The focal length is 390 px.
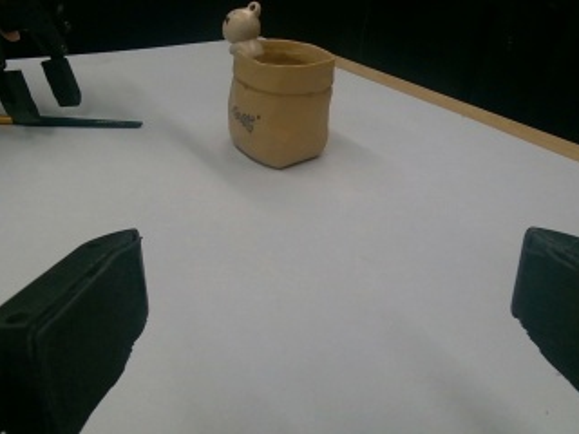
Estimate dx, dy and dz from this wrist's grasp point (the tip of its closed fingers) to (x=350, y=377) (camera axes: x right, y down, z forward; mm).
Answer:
(16, 61, 53)

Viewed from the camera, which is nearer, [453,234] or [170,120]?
[453,234]

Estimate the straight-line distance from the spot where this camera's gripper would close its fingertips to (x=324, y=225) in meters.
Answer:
0.138

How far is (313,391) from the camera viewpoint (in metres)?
0.159

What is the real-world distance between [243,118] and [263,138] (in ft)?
0.074

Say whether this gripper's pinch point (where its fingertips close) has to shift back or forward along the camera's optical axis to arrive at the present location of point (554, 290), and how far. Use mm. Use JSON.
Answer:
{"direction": "back", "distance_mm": 35}

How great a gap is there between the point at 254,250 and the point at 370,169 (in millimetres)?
134

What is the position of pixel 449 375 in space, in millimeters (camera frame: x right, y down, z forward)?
(69, 68, 168)

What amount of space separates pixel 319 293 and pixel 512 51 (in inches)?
60.80

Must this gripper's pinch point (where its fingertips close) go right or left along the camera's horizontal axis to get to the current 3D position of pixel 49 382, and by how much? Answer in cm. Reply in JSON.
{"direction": "left", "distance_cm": 4.5}

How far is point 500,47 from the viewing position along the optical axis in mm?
1361

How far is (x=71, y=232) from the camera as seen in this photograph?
23.1cm

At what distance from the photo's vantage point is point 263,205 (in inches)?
10.43

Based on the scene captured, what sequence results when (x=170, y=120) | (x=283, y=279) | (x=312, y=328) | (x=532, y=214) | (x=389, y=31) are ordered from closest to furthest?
(x=312, y=328) < (x=283, y=279) < (x=532, y=214) < (x=170, y=120) < (x=389, y=31)

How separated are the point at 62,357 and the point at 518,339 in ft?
0.635

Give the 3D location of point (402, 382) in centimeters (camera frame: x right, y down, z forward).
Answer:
(4.7, 6.9, 16.4)

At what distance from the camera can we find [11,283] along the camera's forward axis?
7.75 inches

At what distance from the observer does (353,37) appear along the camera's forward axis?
1.493 meters

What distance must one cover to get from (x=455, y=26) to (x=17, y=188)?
1.495 metres

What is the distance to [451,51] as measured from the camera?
4.659 ft

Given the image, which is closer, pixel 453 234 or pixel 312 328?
pixel 312 328

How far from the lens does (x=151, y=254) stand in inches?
8.65

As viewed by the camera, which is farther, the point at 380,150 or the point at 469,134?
the point at 469,134

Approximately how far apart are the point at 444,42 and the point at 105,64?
128.8 cm

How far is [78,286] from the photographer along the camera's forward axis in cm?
6.6

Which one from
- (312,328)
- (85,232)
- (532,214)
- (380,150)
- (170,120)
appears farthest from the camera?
(170,120)

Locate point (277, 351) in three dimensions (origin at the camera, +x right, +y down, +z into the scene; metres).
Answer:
(-0.005, 0.059, 0.173)
